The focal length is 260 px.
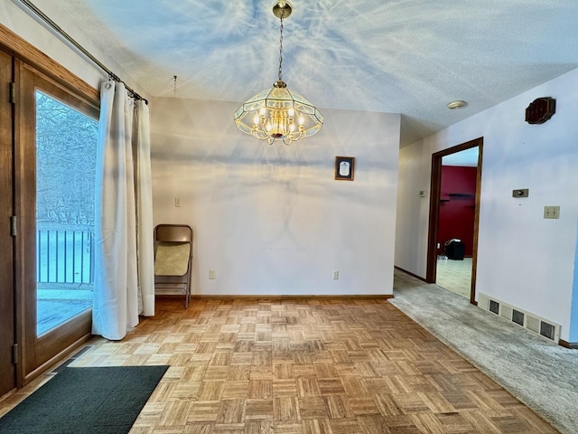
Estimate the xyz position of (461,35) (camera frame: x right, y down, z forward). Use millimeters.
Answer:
(1257, -1316, 1876)

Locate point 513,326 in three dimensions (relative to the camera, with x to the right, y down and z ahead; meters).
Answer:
(2.35, 1.15, 2.70)

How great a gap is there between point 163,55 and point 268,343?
106 inches

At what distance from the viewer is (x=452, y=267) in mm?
5574

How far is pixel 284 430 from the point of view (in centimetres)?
138

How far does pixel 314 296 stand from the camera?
341 cm

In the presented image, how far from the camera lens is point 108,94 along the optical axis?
7.04ft

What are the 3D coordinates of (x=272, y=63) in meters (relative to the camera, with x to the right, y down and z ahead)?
(-0.15, -1.38, 2.33)

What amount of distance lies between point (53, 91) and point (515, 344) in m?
4.28

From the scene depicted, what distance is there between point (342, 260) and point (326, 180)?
1.09 metres

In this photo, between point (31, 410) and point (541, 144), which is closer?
point (31, 410)

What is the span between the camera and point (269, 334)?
2416mm

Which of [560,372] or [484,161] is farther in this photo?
[484,161]

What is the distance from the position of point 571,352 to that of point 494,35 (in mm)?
2671

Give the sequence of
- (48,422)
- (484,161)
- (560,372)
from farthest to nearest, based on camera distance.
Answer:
(484,161)
(560,372)
(48,422)

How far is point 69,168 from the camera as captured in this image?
2045mm

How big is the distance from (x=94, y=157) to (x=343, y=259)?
9.53 ft

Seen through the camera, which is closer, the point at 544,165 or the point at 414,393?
the point at 414,393

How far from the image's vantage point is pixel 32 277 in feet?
5.59

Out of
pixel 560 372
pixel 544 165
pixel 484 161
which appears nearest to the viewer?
pixel 560 372

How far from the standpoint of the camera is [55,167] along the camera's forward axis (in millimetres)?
1918

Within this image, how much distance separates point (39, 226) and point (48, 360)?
95 centimetres

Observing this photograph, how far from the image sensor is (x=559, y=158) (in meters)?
2.44
